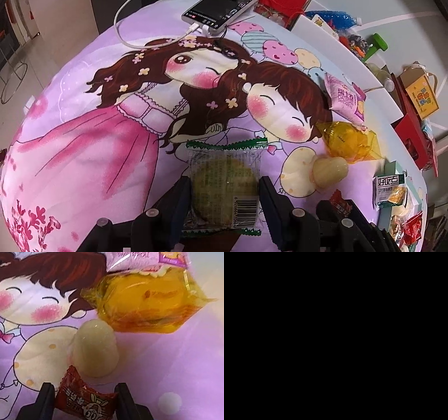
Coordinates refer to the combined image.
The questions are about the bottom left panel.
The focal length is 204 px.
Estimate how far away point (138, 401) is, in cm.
14.2
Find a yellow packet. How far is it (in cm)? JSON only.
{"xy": [145, 300], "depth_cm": 15.0}
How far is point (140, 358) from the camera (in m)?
0.161
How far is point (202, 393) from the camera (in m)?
0.138
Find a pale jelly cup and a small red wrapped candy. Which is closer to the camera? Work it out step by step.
Pale jelly cup: at (95, 350), depth ≈ 13.6 cm
Small red wrapped candy: at (83, 402), depth ≈ 10.9 cm
Depths: 10.9 < 13.6
Closer: small red wrapped candy
